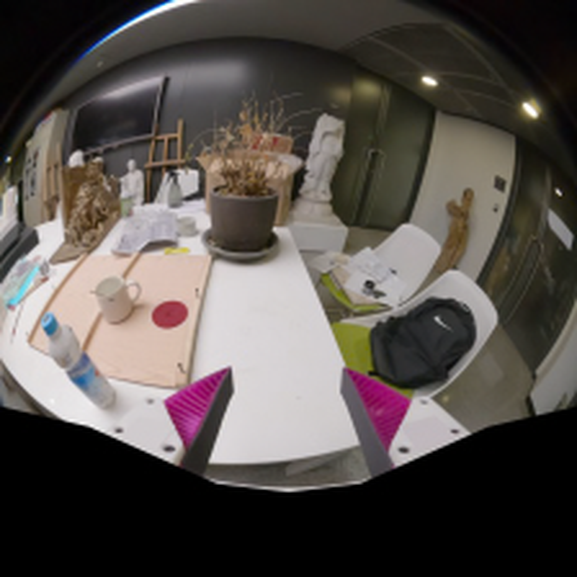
Which is the more distant of the spot at (x=300, y=220) and the wooden board near (x=135, y=315)? Answer in JSON. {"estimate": "spot at (x=300, y=220)"}
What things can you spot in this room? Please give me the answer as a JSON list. ["potted plant", "mug", "plastic bottle", "board", "statues", "backpack", "chairs", "table", "cardboard box", "easel", "papers", "ceiling lights"]
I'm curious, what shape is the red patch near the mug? The red patch is round.
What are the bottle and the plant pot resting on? A white table
Find the distance between the spot at (x=459, y=230) and the wooden board near (x=135, y=315). [metres] Answer in JSON. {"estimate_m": 3.35}
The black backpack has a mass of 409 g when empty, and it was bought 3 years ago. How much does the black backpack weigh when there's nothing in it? The black backpack weighs 409 g when empty.
